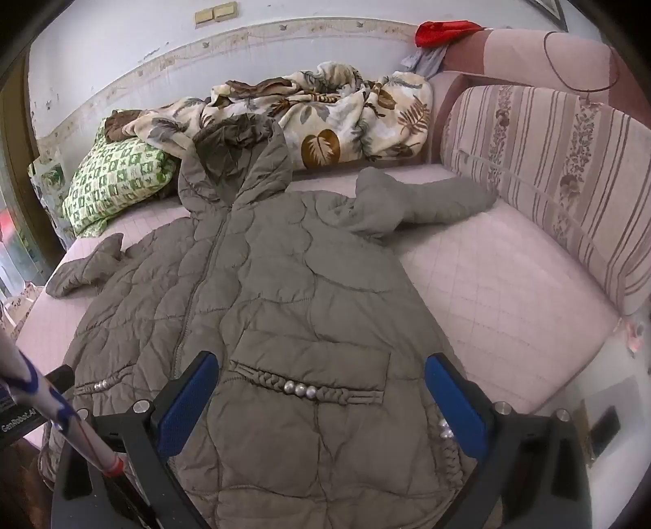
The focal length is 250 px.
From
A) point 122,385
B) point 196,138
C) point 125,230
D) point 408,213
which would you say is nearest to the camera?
point 122,385

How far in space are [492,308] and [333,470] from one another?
270 millimetres

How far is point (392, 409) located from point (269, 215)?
38.9 centimetres

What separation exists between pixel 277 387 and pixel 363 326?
99mm

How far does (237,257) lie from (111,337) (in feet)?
0.754

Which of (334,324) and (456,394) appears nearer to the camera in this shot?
(456,394)

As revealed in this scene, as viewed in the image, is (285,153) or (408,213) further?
(285,153)

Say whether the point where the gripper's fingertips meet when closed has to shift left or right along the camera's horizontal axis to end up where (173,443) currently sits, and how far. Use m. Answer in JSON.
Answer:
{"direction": "left", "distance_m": 0.050}

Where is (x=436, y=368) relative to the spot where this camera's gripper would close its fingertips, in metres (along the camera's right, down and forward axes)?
(0.049, 0.001, -0.034)

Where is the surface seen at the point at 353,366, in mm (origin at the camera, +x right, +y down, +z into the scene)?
(28, 74, 208)

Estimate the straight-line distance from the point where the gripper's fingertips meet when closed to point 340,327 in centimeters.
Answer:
11.3

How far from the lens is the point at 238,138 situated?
1.758ft

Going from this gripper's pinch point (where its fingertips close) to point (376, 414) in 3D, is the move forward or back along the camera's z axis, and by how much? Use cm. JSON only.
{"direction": "forward", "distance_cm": 4.8}

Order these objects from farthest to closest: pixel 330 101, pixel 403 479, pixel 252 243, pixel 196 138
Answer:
pixel 330 101 → pixel 196 138 → pixel 252 243 → pixel 403 479

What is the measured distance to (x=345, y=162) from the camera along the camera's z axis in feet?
2.184

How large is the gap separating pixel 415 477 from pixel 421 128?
2.723 feet

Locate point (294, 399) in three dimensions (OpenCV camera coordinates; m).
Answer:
(-0.023, 0.099, 0.194)

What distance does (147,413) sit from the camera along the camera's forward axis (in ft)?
0.191

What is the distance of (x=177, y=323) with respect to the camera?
0.863 feet

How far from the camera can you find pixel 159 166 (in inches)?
21.37

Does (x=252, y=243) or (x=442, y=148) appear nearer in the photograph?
(x=252, y=243)

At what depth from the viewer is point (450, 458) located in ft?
0.438

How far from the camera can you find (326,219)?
0.415 meters

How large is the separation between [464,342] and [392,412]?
0.431 ft

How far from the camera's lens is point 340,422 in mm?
179

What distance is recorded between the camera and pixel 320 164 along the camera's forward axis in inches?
25.51

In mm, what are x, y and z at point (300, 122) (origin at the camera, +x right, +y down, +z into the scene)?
(-61, -460, 618)
